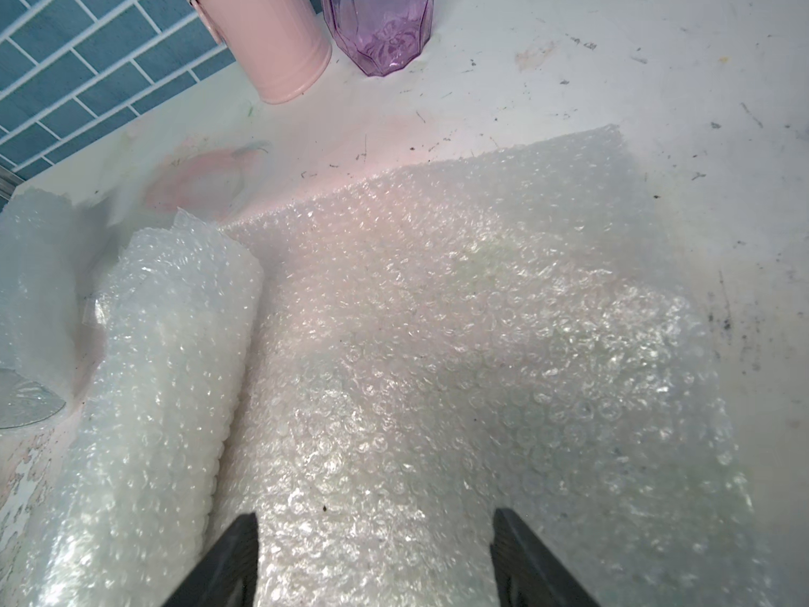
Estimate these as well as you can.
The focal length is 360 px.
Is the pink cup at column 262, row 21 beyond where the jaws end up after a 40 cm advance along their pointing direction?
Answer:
no
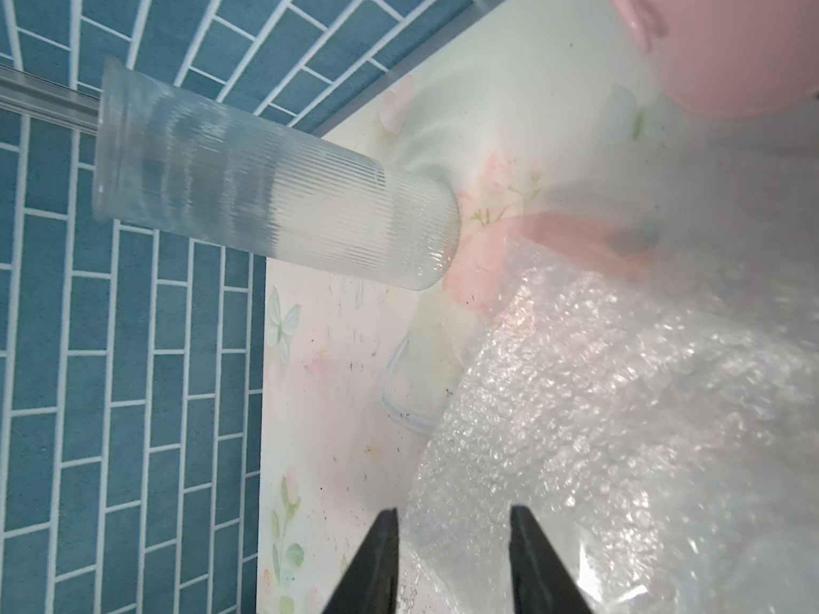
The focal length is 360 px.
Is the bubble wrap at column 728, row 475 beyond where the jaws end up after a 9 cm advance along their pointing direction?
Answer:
no
